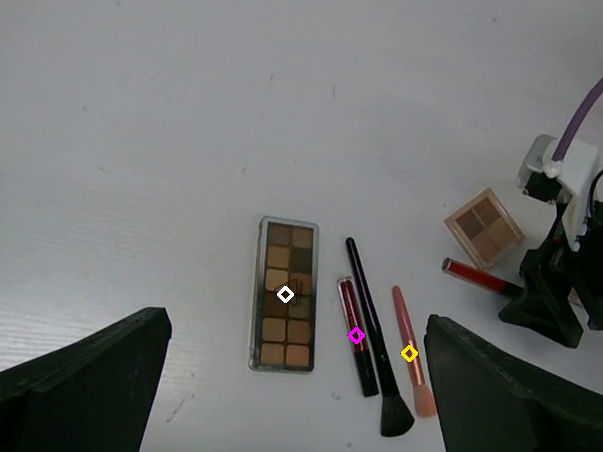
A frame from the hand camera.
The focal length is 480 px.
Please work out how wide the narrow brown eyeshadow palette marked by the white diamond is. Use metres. about 0.051m
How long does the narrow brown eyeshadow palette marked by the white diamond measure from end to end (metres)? about 0.129m
